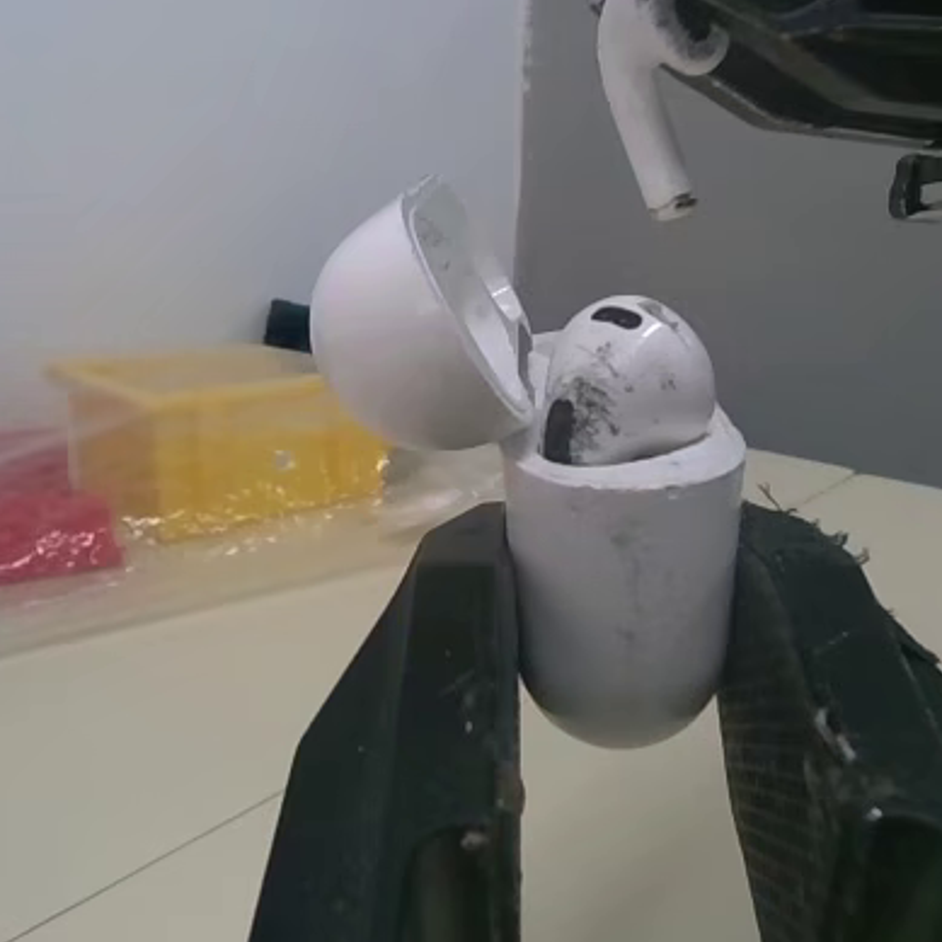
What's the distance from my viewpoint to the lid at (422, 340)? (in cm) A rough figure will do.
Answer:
around 7 centimeters
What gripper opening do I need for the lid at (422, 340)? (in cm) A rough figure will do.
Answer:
around 2 centimeters
